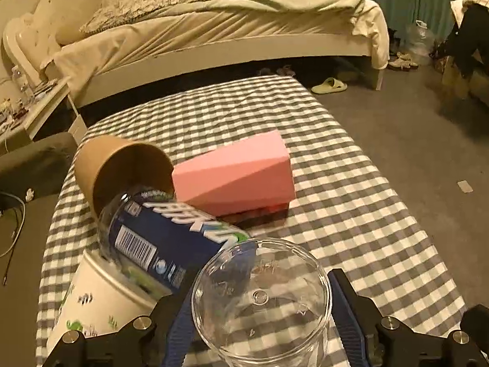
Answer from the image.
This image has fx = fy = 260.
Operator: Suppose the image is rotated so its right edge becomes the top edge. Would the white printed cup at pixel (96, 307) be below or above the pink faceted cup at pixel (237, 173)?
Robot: below
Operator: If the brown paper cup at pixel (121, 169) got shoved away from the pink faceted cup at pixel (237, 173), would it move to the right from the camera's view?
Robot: no
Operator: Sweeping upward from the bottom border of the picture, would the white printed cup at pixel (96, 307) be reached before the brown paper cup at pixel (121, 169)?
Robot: yes
